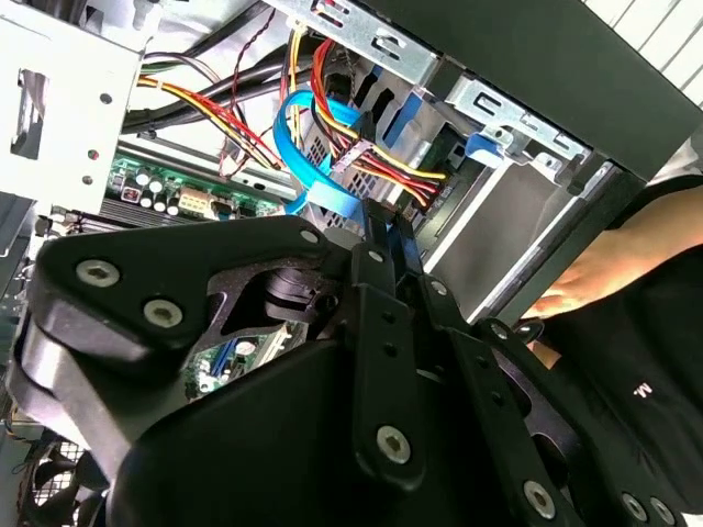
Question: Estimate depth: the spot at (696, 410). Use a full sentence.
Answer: The spot at (696, 410) appears at a camera distance of 539 millimeters.

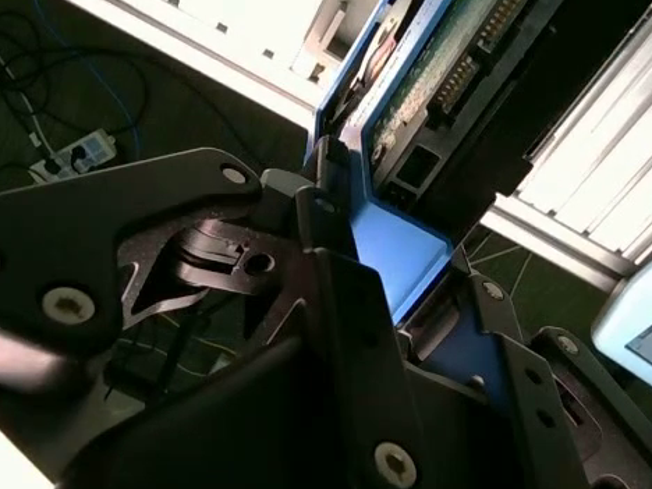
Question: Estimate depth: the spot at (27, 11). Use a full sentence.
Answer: The spot at (27, 11) appears at a camera distance of 1216 millimeters.

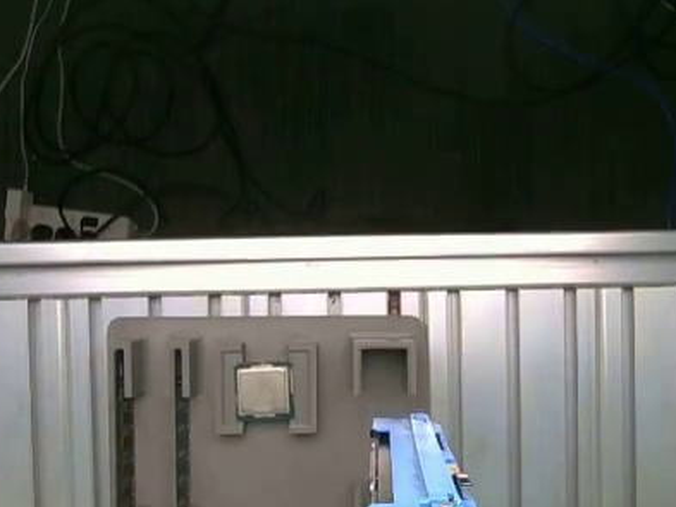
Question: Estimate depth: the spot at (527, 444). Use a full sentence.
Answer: The spot at (527, 444) appears at a camera distance of 446 millimeters.

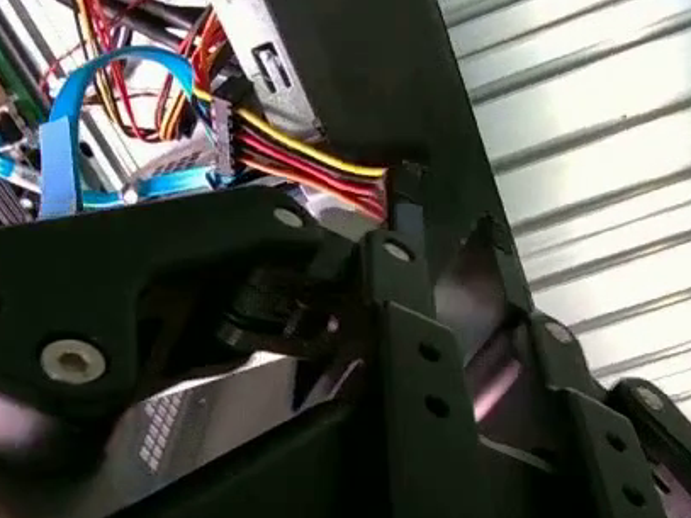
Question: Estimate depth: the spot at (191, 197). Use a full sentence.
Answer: The spot at (191, 197) appears at a camera distance of 106 millimeters.

